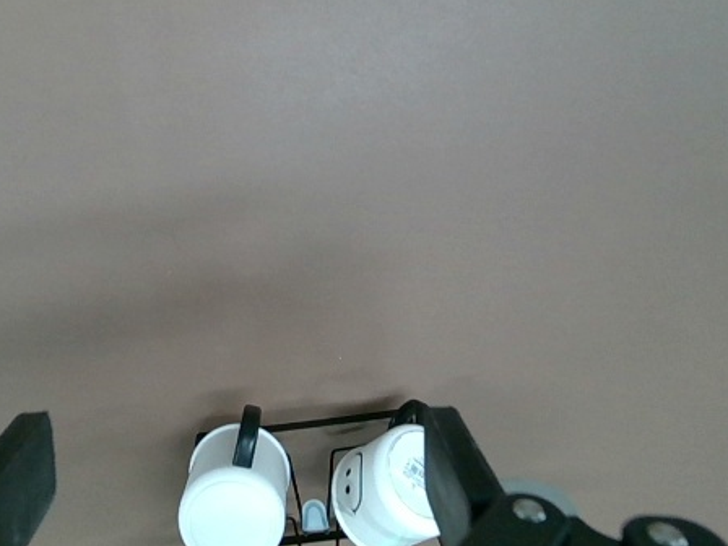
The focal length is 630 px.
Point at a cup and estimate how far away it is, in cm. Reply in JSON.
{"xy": [233, 504], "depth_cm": 49.5}
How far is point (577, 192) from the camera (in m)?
0.62
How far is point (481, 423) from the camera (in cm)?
65.5
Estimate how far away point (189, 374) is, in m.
0.65
